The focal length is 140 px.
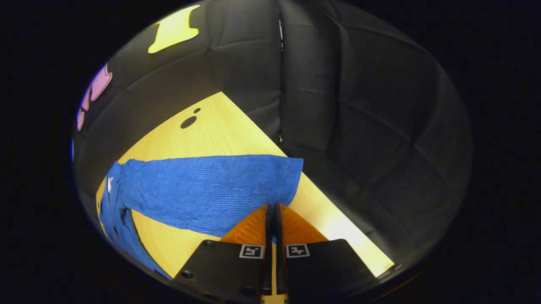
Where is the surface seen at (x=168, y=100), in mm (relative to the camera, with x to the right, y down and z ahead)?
(-375, -227, 342)

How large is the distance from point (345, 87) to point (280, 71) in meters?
0.30

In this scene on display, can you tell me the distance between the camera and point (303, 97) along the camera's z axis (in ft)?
1.71

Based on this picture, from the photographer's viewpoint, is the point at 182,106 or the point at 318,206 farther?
the point at 182,106

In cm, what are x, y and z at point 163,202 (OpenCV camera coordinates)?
(-18.7, 9.3, 16.5)

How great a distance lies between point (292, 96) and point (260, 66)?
211 millimetres

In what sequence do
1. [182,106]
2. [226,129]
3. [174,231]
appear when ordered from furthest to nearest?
[182,106] > [226,129] > [174,231]

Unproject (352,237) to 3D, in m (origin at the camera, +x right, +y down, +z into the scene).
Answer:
(0.106, 0.121, 0.121)

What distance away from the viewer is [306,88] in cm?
48.4

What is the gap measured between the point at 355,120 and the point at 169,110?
2.216 ft

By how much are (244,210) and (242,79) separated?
52.6cm

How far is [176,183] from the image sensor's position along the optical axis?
19.3 centimetres

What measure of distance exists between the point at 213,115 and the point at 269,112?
1.211 feet

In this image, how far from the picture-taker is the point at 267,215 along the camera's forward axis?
4.79 inches

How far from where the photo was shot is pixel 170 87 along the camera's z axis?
0.31m

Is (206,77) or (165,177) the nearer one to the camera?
(165,177)

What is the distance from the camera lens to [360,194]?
45.9 centimetres

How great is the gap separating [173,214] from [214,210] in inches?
2.97

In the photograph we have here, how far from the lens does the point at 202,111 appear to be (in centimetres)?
36.5

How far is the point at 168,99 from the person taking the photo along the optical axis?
1.116ft

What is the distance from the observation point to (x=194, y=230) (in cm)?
13.6

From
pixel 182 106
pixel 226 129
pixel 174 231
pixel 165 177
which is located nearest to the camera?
pixel 174 231

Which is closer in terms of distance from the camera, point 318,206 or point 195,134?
point 318,206
